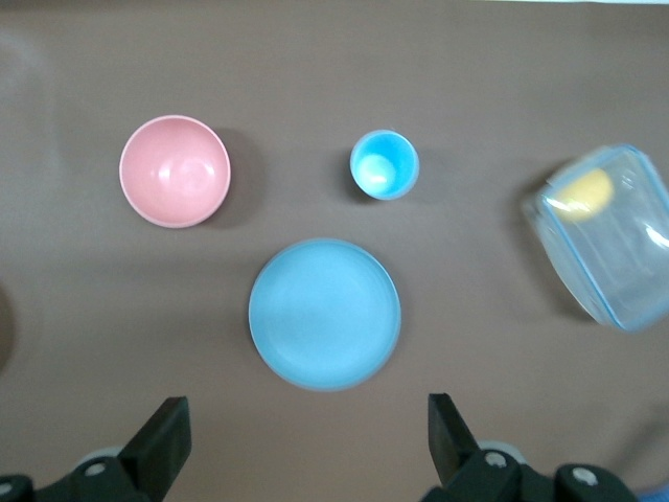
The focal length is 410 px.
### For a two-finger grasp, how wide is the blue plate at (325, 314)? Answer in a sentence.
In reality, the blue plate at (325, 314) is 20.5 cm wide.

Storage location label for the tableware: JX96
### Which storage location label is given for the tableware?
The storage location label given for the tableware is JX96.

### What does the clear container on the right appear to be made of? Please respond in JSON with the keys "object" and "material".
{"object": "clear container", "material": "transparent plastic or glass"}

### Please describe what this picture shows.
The picture shows a pink bowl, a blue cup, a blue plate and a clear container with a yellow object in it, all on a grey-brown surface, with black gripper parts visible along the bottom edge.

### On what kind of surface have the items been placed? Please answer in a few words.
A plain, smooth grey-brown surface.

